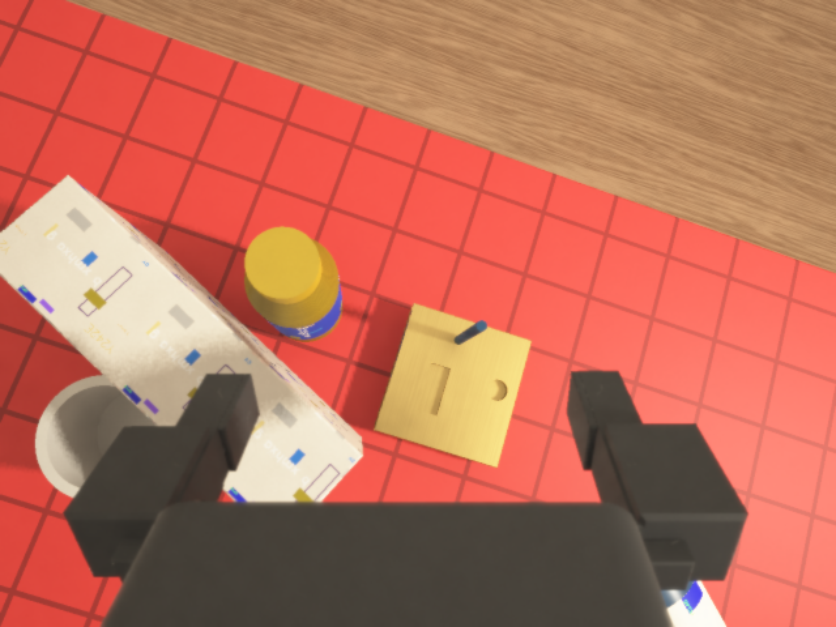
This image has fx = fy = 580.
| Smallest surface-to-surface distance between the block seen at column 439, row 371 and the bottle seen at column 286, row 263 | 38 millimeters |
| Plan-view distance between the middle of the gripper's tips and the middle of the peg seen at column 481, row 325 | 52 millimeters |
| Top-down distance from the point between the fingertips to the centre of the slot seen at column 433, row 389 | 27 millimeters |
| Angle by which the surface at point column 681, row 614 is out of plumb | 86° |
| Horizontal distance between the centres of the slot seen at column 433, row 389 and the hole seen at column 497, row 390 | 36 millimeters |
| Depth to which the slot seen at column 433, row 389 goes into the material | 4 millimeters |
